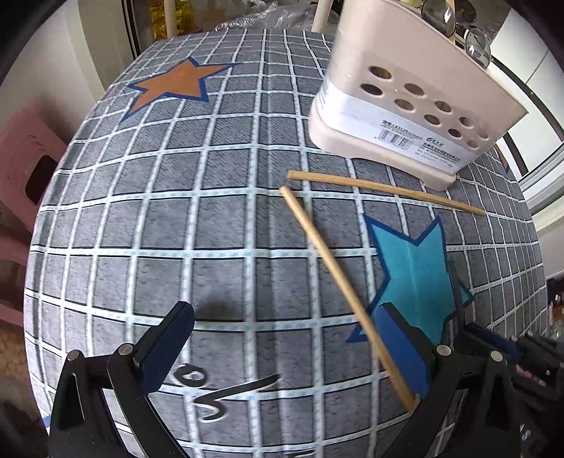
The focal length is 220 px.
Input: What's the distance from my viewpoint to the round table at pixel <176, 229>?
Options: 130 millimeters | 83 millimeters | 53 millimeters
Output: 130 millimeters
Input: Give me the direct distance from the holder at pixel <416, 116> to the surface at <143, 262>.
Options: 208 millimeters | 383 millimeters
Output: 208 millimeters
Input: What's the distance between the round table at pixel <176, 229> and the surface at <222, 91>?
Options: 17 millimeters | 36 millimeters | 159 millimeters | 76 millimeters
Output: 159 millimeters
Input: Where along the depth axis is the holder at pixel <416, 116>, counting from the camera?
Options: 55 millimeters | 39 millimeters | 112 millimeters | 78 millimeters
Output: 112 millimeters
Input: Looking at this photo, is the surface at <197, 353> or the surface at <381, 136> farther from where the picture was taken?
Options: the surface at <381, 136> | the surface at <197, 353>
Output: the surface at <381, 136>
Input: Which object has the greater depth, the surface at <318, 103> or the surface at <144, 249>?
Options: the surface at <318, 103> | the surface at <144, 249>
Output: the surface at <318, 103>
